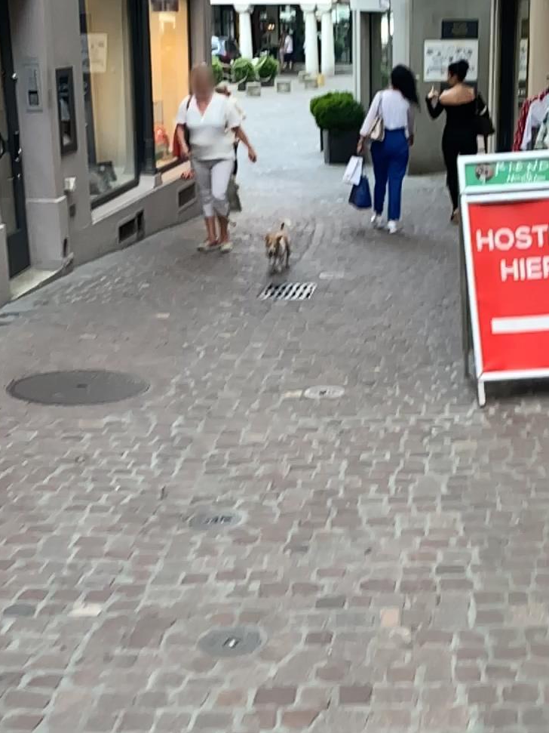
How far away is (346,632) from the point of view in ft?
11.1

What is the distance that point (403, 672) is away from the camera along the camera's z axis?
124 inches

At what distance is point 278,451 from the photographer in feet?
16.1

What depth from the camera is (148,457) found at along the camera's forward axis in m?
4.91

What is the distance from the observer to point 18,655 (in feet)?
11.0

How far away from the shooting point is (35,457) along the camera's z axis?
4954 mm

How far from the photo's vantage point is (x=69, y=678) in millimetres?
3223

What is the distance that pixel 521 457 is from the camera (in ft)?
15.3
